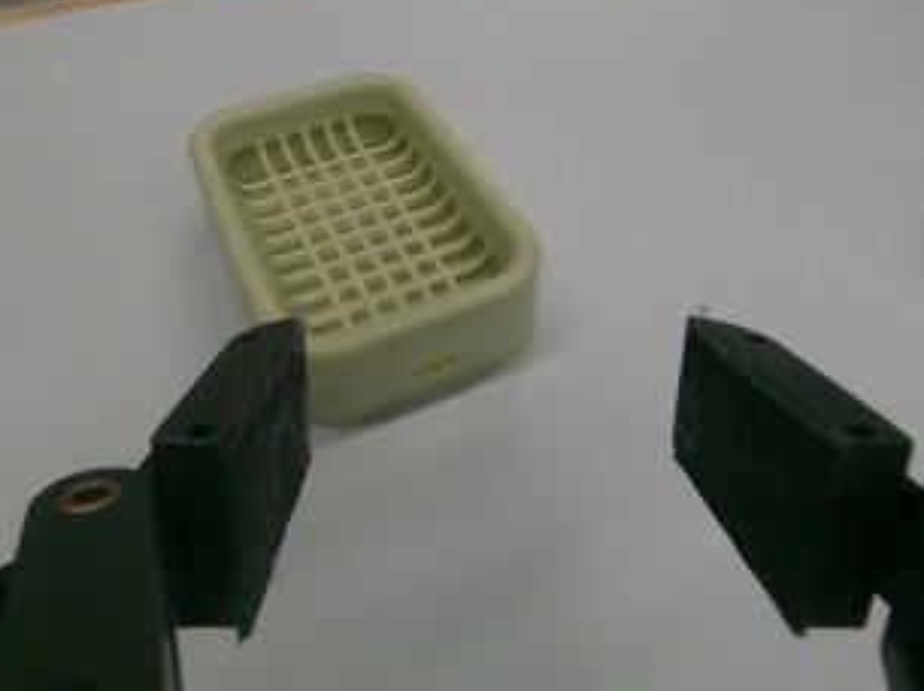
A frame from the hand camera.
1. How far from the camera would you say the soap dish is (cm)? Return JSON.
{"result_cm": 21}
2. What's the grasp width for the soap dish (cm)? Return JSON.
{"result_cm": 8}
